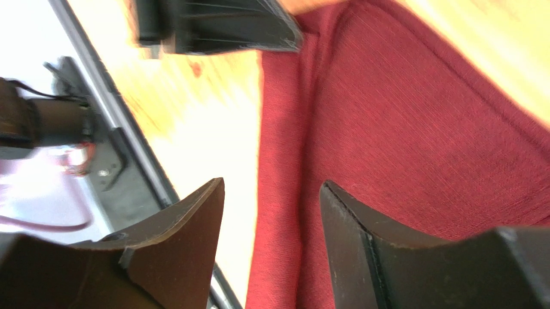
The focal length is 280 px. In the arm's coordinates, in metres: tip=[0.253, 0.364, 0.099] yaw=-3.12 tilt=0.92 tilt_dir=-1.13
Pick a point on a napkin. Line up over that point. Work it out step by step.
Napkin: at (419, 128)
Spot straight below the gripper: (321, 168)
Gap right in the image ≈ 0.071 m
Gap up in the image ≈ 0.030 m
Image right, in the arm's axes = (cos(yaw), sin(yaw)) = (cos(-3.12), sin(-3.12)) = (-1.000, -0.022)
Image up, in the arm's axes = (-sin(yaw), cos(yaw)) = (0.022, -1.000)
Move = gap right × image right + gap up × image up = 0.071 × (-1.000, -0.022) + 0.030 × (0.022, -1.000) = (-0.070, -0.032) m
New position = tip + move = (0.253, 0.364) + (-0.070, -0.032) = (0.183, 0.332) m
Length of the move = √((-0.070)² + (-0.032)²) = 0.077 m
Lined up before moving (within 0.02 m)? 0.077 ≥ 0.02, so no
